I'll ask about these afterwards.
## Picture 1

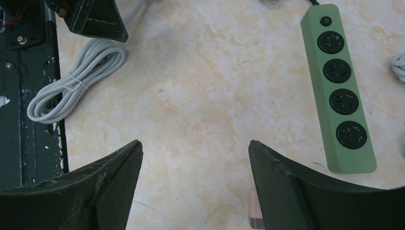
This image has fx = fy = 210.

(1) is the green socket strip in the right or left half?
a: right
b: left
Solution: a
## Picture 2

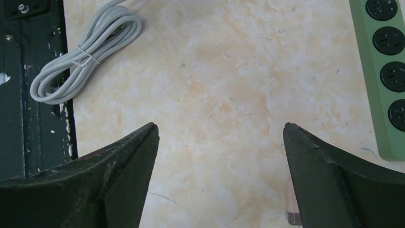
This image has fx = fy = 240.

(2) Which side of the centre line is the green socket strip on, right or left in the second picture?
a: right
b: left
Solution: a
